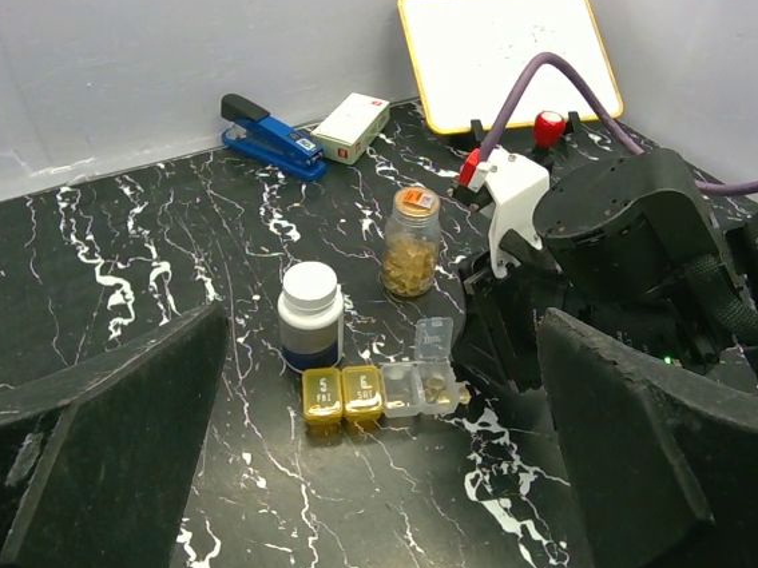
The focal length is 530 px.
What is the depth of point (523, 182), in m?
0.33
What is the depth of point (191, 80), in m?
0.62
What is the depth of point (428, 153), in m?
0.68
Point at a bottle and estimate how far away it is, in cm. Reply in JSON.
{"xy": [310, 308], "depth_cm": 37.4}
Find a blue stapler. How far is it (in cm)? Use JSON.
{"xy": [257, 134], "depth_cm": 62.4}
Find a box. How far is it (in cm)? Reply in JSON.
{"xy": [356, 123], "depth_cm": 64.9}
